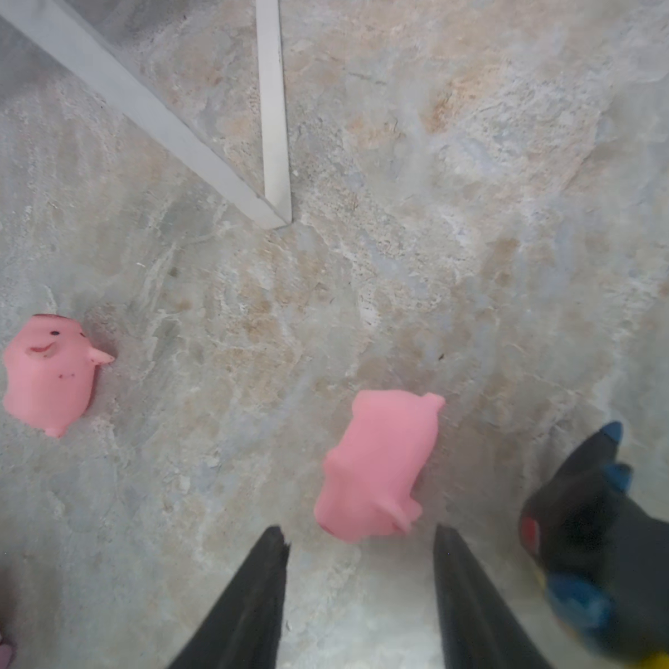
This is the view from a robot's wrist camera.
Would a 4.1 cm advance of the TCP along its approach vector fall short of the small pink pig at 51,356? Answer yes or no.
Yes.
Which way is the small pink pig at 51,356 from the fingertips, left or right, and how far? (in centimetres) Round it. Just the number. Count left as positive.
13
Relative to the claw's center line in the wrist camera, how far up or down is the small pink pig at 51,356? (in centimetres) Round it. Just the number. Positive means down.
-1
